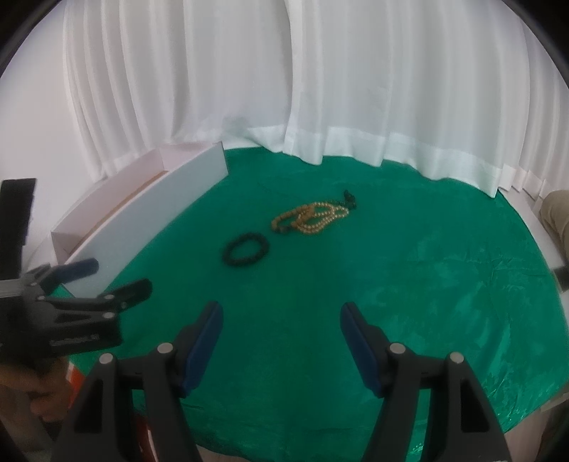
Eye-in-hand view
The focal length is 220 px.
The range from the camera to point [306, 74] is 44.2 cm.
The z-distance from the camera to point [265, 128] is 60.4 cm.
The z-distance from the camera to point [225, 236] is 39.4 cm.
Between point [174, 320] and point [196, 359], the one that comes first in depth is point [196, 359].
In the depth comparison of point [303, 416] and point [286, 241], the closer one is point [303, 416].
